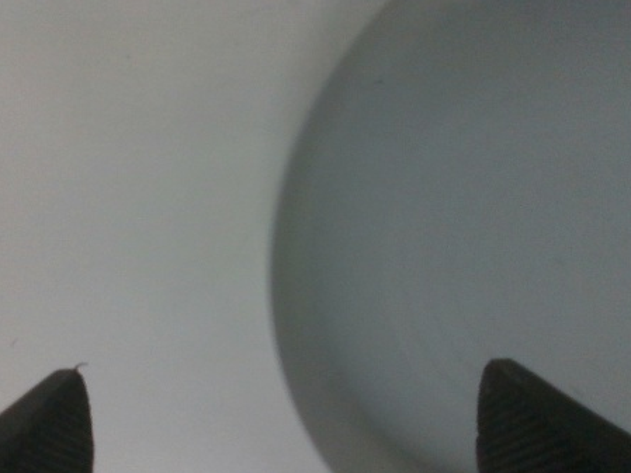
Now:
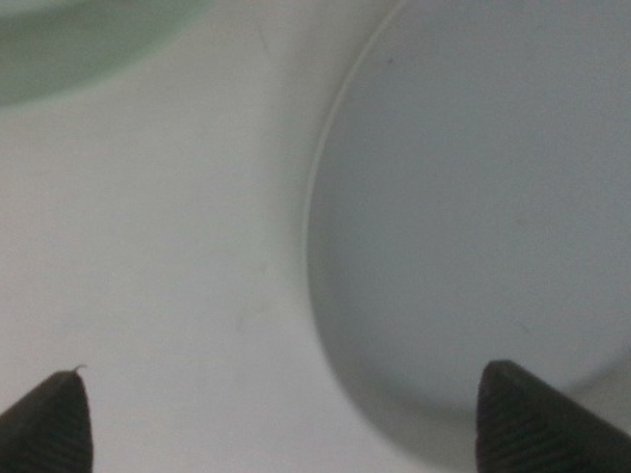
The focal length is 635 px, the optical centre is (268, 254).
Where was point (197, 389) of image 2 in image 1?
out of view
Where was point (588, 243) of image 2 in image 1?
out of view
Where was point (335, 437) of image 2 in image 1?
out of view
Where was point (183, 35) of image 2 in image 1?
out of view
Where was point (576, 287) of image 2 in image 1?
out of view
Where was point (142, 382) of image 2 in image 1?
out of view
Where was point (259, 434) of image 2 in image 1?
out of view
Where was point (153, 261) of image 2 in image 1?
out of view
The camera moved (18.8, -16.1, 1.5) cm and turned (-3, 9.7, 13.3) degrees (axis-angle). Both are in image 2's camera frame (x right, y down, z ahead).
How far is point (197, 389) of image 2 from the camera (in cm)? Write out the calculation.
Same point in image 1: out of view, so can't triangulate
Depth ≈ 20.4 cm
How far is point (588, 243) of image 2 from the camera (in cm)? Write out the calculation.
Same point in image 1: out of view, so can't triangulate
Depth ≈ 23.5 cm
